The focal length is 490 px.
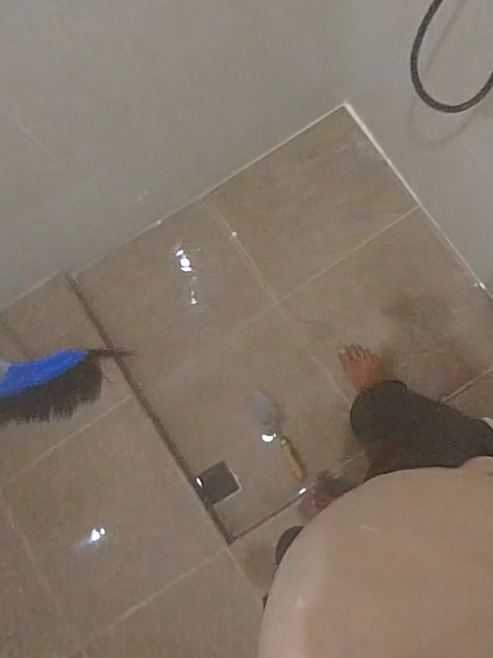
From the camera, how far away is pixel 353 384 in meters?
1.437

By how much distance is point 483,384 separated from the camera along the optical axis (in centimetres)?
139.6

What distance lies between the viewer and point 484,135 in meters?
1.043

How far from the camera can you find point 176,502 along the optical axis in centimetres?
145.8

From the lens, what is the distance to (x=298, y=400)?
5.124ft

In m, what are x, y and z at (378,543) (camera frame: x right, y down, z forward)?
(0.093, 0.151, 0.346)

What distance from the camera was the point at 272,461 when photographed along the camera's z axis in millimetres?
1492

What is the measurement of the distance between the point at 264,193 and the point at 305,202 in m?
0.133

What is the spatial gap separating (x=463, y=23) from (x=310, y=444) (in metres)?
1.092

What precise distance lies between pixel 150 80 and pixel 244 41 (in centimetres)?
23.6

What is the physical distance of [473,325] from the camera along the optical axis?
140.6cm

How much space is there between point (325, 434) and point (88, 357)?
0.743 metres

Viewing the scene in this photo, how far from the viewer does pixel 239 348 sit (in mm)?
1589

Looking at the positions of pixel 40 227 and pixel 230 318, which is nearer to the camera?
pixel 40 227

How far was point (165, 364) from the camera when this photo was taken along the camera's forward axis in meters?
1.603

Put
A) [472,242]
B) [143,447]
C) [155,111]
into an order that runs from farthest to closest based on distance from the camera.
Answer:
[143,447], [472,242], [155,111]

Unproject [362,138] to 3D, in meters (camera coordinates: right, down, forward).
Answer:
(0.354, -0.580, 1.522)

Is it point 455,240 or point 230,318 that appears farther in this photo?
point 230,318

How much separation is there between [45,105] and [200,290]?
2.356ft

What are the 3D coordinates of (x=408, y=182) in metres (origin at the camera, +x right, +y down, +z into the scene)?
(0.462, -0.418, 1.421)

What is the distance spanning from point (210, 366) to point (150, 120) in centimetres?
74.8

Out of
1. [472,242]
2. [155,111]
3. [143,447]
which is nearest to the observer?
[155,111]
